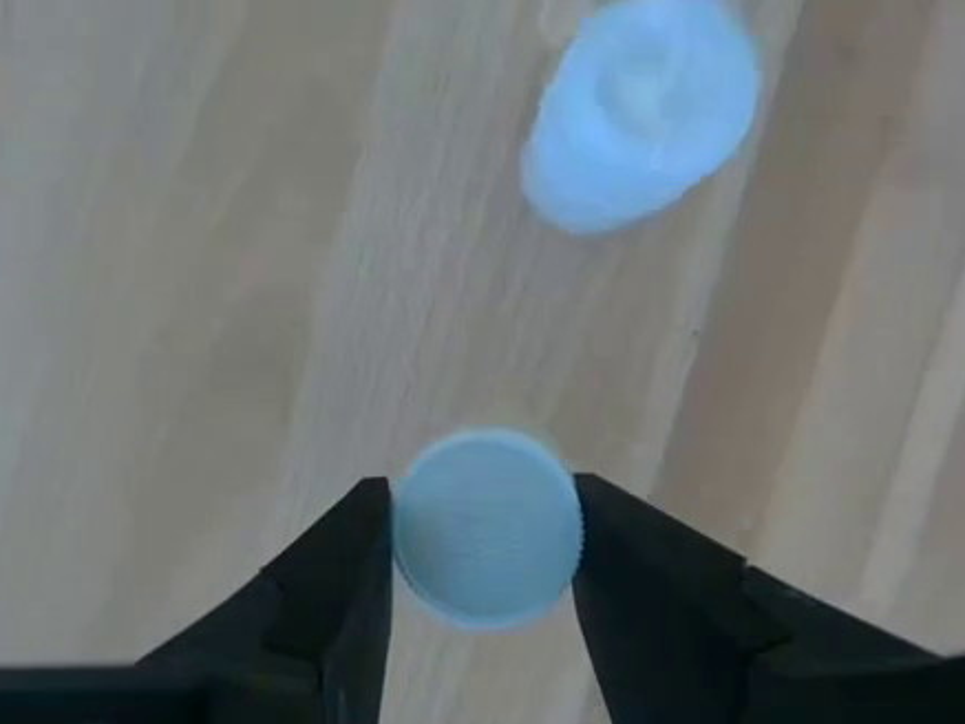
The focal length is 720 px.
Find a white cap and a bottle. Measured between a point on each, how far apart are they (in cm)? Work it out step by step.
White cap: at (489, 519), depth: about 9.8 cm
Bottle: at (645, 113), depth: about 11.4 cm
Offset across the image: about 6.7 cm
Depth offset = 11.4 - 9.8 = 1.6 cm
Total distance = sqrt(offset across the image^2 + depth offset^2) = sqrt(6.7^2 + 1.6^2) = 6.9 cm
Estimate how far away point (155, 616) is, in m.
0.192
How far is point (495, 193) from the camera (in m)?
0.176
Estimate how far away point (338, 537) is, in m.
0.084
